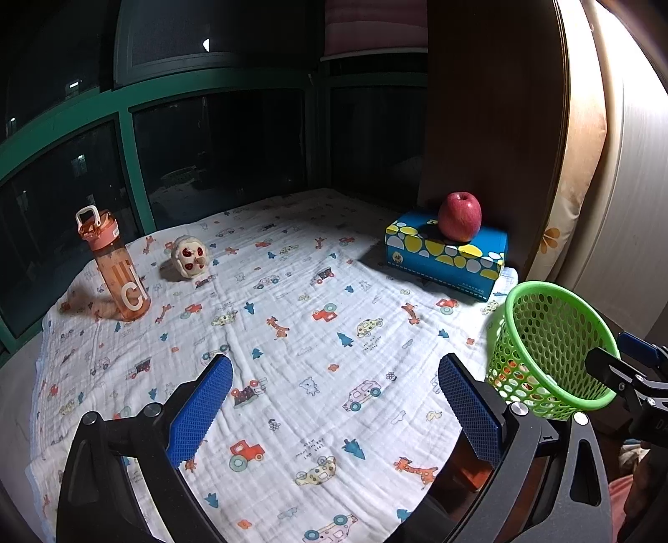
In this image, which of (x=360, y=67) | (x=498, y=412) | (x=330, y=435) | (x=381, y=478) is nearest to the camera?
(x=498, y=412)

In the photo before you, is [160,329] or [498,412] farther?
[160,329]

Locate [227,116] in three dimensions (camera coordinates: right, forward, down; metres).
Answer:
(-0.300, 0.573, -0.476)

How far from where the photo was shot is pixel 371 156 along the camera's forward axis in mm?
756

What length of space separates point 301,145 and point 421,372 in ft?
2.685

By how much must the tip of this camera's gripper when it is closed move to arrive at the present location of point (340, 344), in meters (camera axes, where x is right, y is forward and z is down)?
(0.010, 0.229, 0.051)

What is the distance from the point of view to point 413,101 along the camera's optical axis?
1.832 ft

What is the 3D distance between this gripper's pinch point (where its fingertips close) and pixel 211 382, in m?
0.064

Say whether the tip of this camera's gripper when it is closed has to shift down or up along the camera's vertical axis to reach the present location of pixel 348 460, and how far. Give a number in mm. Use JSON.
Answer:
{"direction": "down", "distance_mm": 152}

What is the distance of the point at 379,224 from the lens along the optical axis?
67.3 centimetres

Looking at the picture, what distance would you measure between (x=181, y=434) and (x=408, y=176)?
2.583 ft

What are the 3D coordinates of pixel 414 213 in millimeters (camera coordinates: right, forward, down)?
(173, 516, -151)

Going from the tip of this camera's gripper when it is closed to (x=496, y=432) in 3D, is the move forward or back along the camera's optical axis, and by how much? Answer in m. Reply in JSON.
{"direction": "back", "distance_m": 0.072}

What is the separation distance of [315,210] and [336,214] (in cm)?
7.4

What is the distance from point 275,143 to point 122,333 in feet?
2.299

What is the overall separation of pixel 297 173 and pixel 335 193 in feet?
0.512

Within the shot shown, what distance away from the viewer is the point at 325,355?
1.131 feet

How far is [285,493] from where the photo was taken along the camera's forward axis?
0.640 feet

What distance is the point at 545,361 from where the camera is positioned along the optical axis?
1.321ft

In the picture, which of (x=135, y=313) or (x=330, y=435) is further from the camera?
(x=135, y=313)

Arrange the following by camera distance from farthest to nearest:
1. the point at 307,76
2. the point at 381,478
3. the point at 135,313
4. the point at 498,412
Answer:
the point at 307,76 > the point at 135,313 > the point at 381,478 > the point at 498,412

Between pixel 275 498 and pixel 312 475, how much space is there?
48 millimetres

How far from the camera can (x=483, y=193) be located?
1.480ft

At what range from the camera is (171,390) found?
28.6 centimetres

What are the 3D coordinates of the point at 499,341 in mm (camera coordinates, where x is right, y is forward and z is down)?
(252, 325, 88)

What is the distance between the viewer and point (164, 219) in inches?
23.05

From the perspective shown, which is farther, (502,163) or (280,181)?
(280,181)
